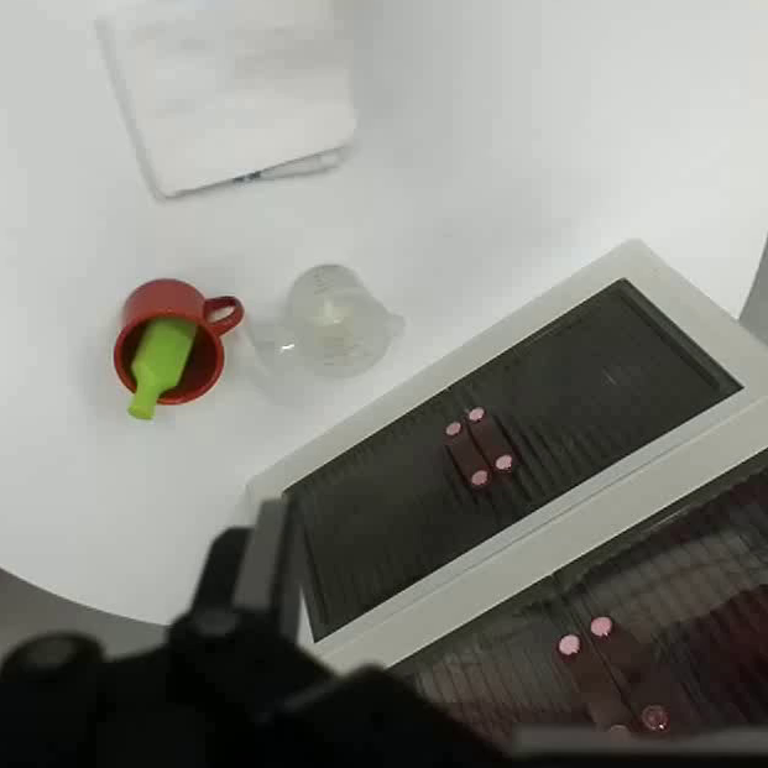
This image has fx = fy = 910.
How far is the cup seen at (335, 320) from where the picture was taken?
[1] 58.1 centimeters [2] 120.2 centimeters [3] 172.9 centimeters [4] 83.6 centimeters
[4] 83.6 centimeters
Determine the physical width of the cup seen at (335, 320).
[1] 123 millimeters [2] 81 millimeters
[1] 123 millimeters
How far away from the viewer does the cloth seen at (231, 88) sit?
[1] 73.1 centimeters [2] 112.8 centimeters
[1] 73.1 centimeters
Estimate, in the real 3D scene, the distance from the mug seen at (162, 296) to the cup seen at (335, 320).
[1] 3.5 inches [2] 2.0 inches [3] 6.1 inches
[3] 6.1 inches
